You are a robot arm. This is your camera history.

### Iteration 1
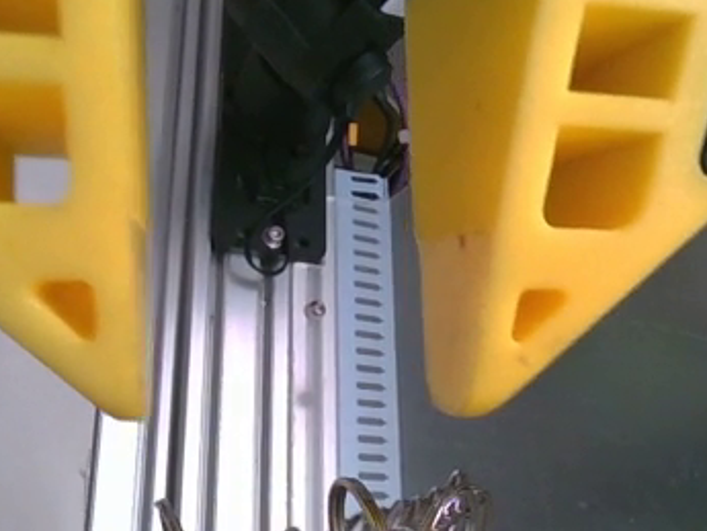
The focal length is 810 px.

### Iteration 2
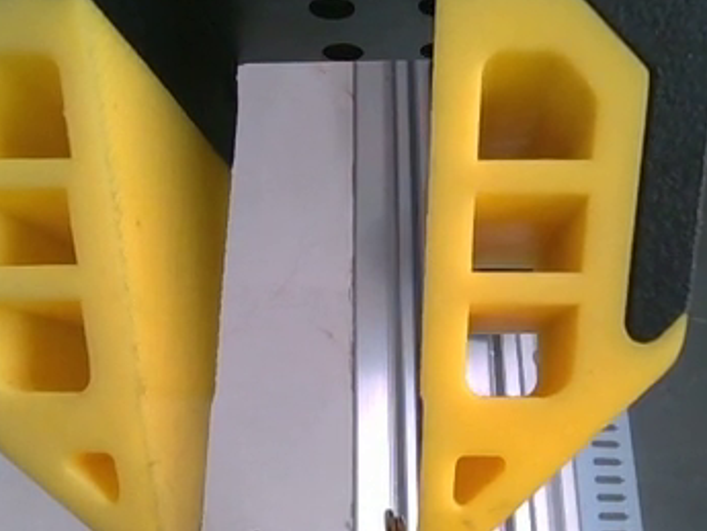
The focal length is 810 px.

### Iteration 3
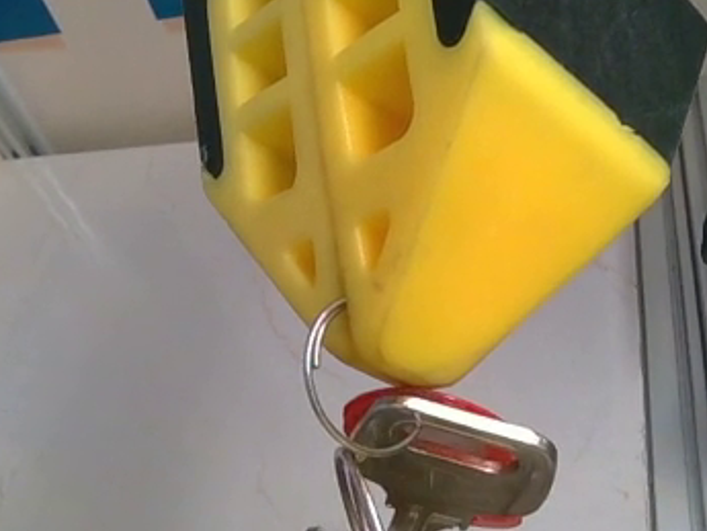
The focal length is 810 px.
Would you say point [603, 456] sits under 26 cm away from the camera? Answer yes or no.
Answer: No
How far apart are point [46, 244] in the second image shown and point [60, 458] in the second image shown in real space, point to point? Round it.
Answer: 2 cm
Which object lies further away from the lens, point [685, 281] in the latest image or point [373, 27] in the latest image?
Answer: Point [685, 281] in the latest image
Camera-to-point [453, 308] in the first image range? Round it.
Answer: 9 cm
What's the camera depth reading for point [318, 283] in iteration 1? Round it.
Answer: 50 cm
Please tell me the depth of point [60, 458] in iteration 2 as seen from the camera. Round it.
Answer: 9 cm
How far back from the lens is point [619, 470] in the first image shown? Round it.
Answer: 54 cm
